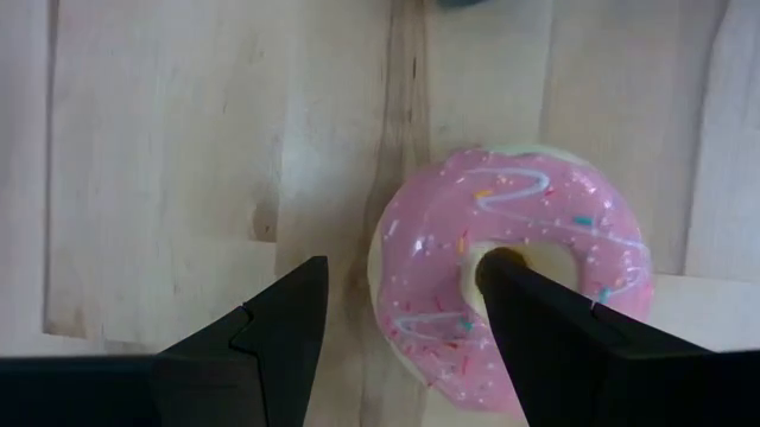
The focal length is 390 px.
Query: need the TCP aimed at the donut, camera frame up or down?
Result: Up
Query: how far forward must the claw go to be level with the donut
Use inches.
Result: 0.2 inches
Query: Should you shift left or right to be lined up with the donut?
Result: Right
